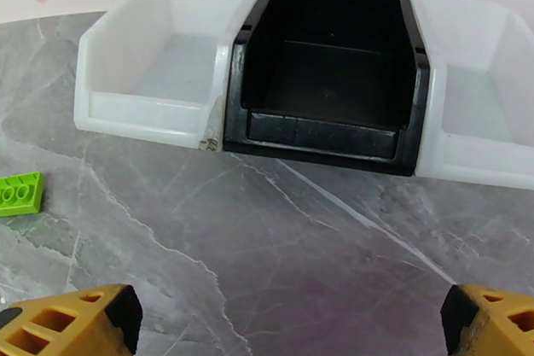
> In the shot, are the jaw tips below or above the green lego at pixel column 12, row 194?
The jaw tips appear below the green lego at pixel column 12, row 194 in the shot.
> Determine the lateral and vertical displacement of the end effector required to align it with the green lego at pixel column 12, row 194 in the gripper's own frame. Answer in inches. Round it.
Shift 8 in to the left and 2 in down.
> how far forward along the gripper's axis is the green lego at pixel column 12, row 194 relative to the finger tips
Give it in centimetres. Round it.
Something like 10 cm.
